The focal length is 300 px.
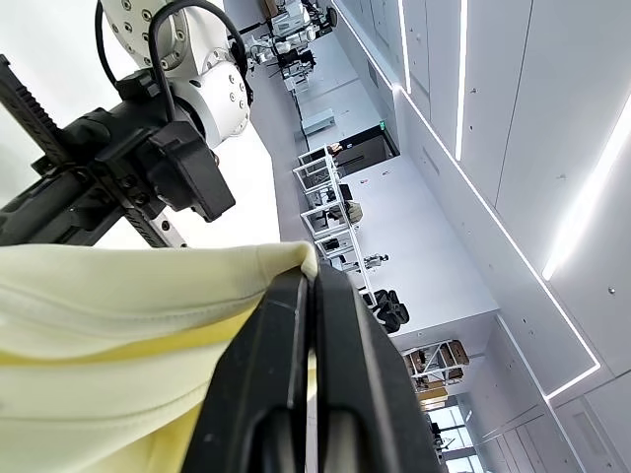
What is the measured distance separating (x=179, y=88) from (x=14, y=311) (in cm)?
17.4

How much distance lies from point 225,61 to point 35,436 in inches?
9.87

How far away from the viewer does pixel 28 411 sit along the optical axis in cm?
11.1

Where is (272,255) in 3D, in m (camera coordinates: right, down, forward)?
(-0.013, 0.001, 0.091)

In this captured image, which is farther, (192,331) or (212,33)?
(212,33)

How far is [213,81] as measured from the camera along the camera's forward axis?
0.713 feet

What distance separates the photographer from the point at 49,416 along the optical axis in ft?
0.37

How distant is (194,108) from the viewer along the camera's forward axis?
211 millimetres

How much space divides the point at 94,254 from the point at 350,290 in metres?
0.09

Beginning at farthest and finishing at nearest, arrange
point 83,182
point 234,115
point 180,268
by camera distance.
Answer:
point 234,115
point 83,182
point 180,268

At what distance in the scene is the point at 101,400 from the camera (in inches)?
4.43

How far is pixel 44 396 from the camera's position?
0.365 ft

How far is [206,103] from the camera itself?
212 mm

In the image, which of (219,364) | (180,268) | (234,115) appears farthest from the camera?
(234,115)

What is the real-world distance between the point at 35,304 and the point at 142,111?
0.446ft

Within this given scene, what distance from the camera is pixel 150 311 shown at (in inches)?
3.87

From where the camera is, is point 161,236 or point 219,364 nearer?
point 219,364

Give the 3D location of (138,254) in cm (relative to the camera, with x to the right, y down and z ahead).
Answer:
(-5.5, 0.1, 9.4)

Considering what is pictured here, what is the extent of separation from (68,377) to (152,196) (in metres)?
0.11

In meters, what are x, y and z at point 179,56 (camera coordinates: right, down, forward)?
(-0.094, -0.137, 0.209)

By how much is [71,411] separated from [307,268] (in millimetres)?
110

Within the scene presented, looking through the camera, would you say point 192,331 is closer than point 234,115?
Yes

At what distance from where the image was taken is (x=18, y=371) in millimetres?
109
